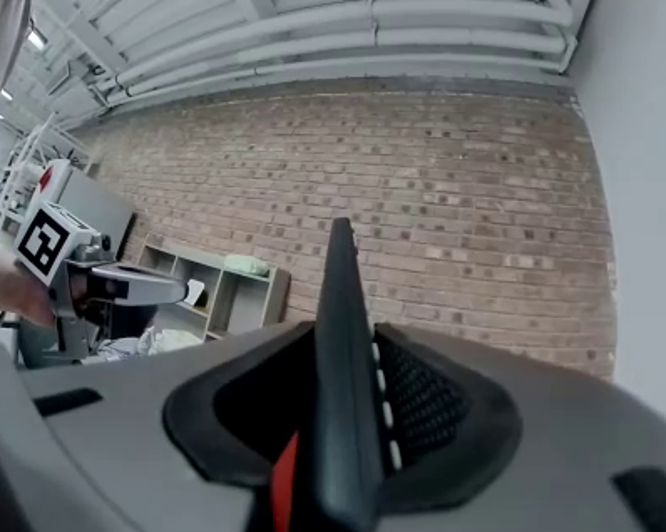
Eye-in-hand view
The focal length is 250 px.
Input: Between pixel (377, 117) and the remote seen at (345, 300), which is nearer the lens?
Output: Weighing the remote seen at (345, 300) against pixel (377, 117) for camera distance, the nearer is the remote seen at (345, 300).
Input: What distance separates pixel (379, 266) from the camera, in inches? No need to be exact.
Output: The range from the camera to pixel (379, 266) is 41 in.
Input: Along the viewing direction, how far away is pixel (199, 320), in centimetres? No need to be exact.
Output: The range from the camera to pixel (199, 320) is 121 cm.
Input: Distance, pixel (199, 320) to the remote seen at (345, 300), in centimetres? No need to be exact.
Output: Going straight from pixel (199, 320) to the remote seen at (345, 300) covers 131 cm.
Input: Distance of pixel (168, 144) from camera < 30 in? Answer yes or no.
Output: no
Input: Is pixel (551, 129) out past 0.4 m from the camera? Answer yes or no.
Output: yes
